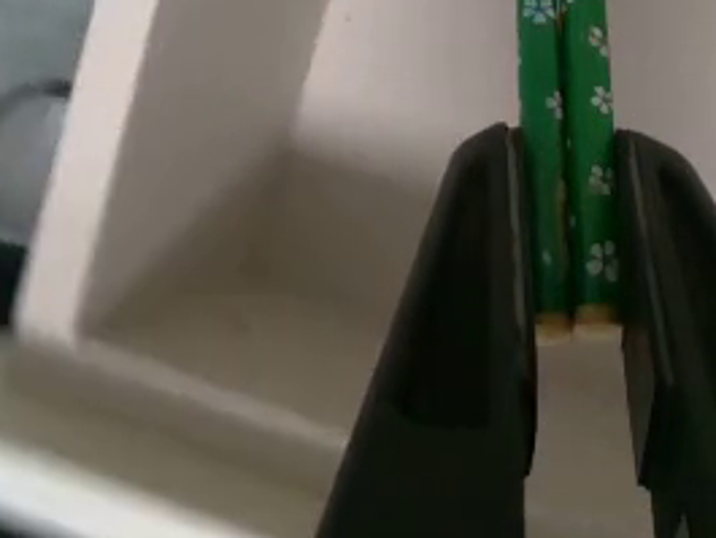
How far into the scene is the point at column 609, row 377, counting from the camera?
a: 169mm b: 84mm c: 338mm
c
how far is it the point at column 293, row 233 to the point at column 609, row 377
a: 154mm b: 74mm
a
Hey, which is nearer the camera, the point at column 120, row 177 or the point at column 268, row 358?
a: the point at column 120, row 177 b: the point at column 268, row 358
a
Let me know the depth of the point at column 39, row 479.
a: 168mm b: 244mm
b
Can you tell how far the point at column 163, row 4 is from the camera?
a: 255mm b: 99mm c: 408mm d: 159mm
a
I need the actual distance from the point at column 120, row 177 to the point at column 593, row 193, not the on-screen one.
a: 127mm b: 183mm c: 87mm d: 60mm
b
